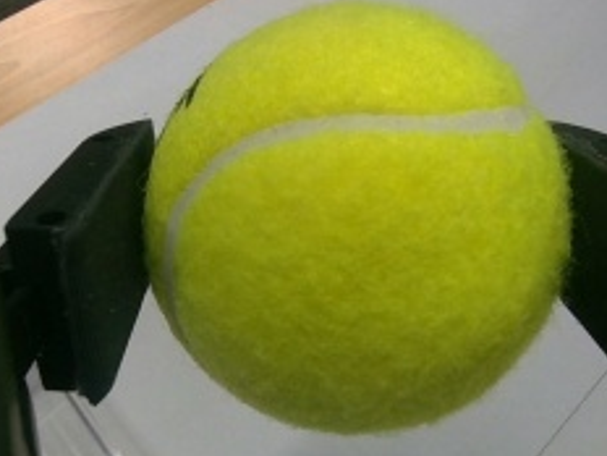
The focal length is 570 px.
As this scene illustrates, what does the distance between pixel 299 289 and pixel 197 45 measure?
0.303 meters

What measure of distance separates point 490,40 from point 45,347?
0.334 meters

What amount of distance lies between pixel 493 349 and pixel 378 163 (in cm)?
2.8

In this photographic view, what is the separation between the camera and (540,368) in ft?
0.825

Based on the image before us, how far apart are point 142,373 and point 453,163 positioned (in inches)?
8.35

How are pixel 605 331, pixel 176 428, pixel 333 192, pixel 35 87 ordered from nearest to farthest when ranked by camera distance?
pixel 333 192 → pixel 605 331 → pixel 176 428 → pixel 35 87

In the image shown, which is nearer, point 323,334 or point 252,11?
point 323,334

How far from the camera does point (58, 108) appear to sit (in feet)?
1.041

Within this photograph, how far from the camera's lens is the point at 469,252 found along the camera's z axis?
0.220 feet

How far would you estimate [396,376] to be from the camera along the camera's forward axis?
0.069 meters

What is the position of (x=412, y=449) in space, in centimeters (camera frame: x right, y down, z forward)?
(4.5, 9.0, 23.4)

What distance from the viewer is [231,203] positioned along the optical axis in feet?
0.229

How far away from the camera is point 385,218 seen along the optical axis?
0.214ft

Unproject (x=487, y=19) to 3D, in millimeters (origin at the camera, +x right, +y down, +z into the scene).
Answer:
(117, -132, 353)

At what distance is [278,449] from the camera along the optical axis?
0.765 ft

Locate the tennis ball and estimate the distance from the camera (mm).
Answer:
(357, 216), 65 mm

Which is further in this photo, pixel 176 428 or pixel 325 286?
pixel 176 428

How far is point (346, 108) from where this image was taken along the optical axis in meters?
0.068
